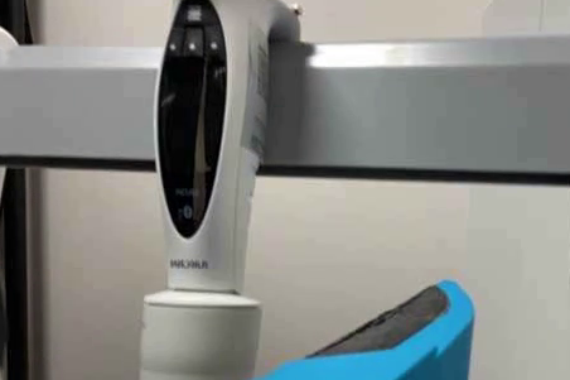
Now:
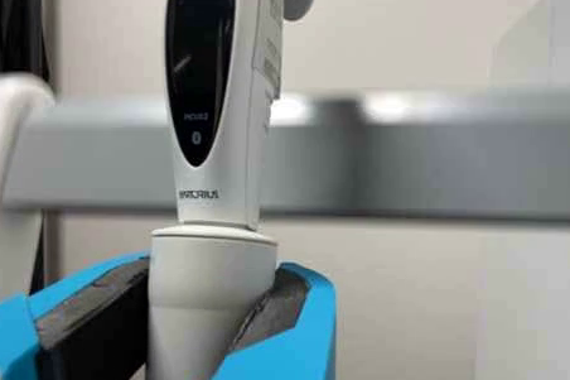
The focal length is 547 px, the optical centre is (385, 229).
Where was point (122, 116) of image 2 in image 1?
[84, 59]
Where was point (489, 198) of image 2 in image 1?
[468, 150]
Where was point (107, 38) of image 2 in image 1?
[92, 1]
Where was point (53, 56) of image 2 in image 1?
[36, 18]
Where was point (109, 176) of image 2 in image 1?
[69, 122]
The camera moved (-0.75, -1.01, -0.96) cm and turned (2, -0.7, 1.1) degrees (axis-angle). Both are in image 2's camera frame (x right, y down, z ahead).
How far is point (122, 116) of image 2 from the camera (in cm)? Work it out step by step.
Match in image 1: (84, 59)
Lens distortion: too large to triangulate
Estimated depth ≈ 24.0 cm
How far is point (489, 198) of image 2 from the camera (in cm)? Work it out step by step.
Match in image 1: (468, 150)
Lens distortion: small
Without the rotation = (468, 150) rotated by (-2, 0.7, -1.1) degrees = (473, 168)
Shift in y = 168 - 198 = -30 px
Pixels from centre = 168 - 229 = -61 px
Depth = (focal length · move down - pixels from centre · move ahead) / shift = (547 · (-1.01) - (-61) · (-0.96)) / (-30) = (-552.47 - 58.56) / (-30) = -611.03 / (-30) = 20.4 cm
